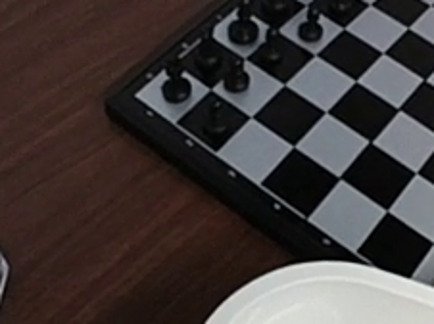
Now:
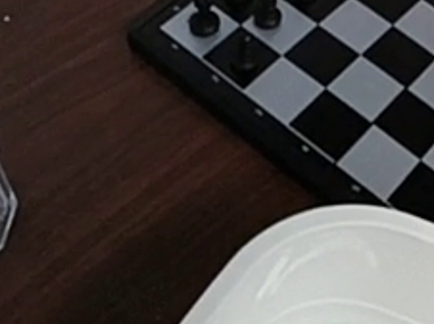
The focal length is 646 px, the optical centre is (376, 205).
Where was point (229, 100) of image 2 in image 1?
[203, 163]
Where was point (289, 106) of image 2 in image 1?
[260, 166]
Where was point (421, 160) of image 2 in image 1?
[388, 211]
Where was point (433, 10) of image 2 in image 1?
[394, 64]
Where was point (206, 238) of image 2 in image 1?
[188, 296]
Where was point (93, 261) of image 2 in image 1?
[82, 321]
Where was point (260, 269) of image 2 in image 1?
out of view
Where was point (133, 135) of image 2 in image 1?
[114, 199]
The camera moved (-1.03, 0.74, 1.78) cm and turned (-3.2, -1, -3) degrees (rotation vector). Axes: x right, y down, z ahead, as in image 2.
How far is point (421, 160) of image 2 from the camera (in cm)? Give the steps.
In image 1: (388, 211)
Lens distortion: small
Corrected for the turn = (388, 211) rotated by (3.2, 1, 3) degrees = (400, 176)
Shift in x = 400 − 421 = -21 px
Pixels from centre = 400 − 376 = 24 px
Depth = (focal length × move right − pixels from centre × move ahead) ÷ shift = (646 × (-1.03) − 24 × 1.78) ÷ (-21) = (-665.38 − 42.72) ÷ (-21) = -708.1 ÷ (-21) = 33.7 cm
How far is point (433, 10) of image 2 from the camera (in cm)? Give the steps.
In image 1: (394, 64)
Lens distortion: too large to triangulate
Depth ≈ 38.4 cm
